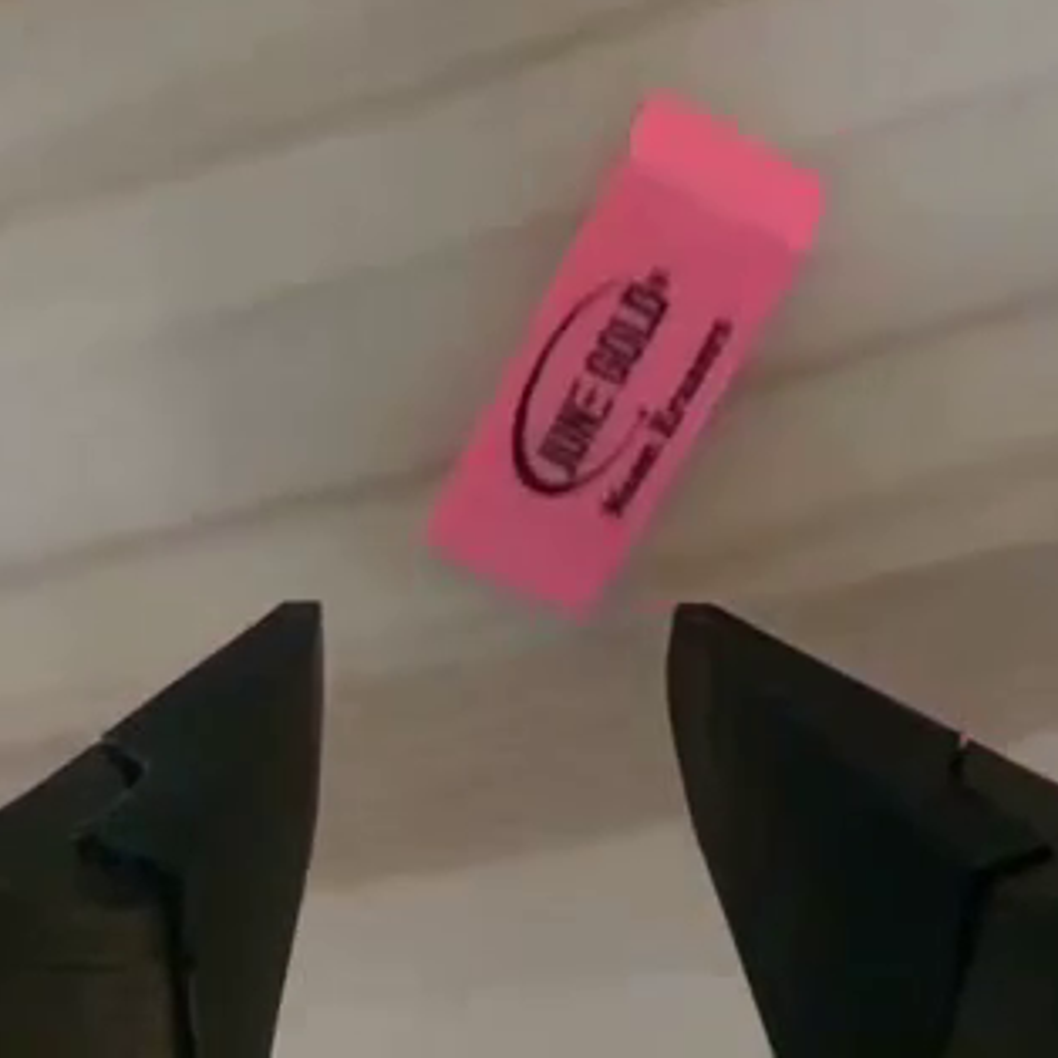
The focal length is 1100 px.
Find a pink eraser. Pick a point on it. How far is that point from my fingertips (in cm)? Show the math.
Where the fingertips would meet: at (512, 644), depth ≈ 10.9 cm
Pink eraser: at (621, 399), depth ≈ 11.1 cm
Ahead = object depth − fingertip depth = 11.1 − 10.9 = 0.2 cm
Right of the fingertips ≈ 1.1 cm
Down from the fingertips ≈ -2.4 cm
Distance = √(ahead² + right² + down²) = √(0.2² + 1.1² + (-2.4)²) = 2.6 cm
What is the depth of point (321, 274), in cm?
11.7
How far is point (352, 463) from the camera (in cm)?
12.2
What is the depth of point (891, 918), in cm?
6.8
